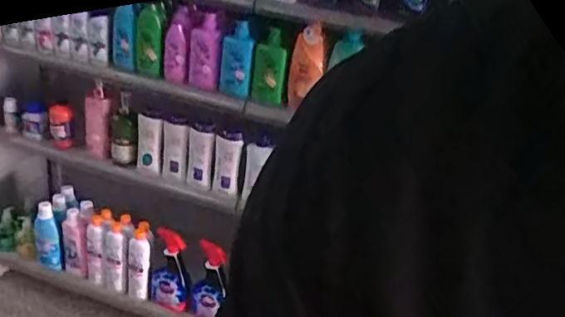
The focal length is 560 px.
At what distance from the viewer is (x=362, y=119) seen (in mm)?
312

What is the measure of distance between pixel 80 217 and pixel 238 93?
2.368ft

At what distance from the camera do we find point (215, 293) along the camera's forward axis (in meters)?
1.798

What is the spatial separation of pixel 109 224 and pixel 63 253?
0.219m

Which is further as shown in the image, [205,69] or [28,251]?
[28,251]

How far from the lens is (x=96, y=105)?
217.9 cm

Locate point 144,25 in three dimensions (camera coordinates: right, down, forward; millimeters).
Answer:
(-619, -597, 2517)

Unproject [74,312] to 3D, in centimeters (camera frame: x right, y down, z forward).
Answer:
(-71.6, 53.0, 193.4)

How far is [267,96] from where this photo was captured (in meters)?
1.669

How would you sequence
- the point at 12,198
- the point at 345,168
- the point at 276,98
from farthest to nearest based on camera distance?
the point at 12,198 → the point at 276,98 → the point at 345,168

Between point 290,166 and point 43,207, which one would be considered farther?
point 43,207

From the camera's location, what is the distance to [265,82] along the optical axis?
65.23 inches

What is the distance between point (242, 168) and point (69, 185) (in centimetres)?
58.6

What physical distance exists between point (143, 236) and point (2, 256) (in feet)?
1.717

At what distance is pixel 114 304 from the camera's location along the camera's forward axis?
186.7cm

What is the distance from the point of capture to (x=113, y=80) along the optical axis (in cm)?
194.1

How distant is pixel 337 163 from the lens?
1.013 ft

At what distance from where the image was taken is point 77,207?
1907 mm

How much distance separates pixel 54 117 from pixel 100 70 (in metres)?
0.222

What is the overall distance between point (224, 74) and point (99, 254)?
2.377 feet

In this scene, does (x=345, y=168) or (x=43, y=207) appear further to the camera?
(x=43, y=207)

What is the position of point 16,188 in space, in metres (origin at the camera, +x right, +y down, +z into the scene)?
(-0.972, 0.111, 2.053)

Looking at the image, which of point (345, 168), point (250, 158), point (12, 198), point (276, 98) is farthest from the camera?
point (12, 198)
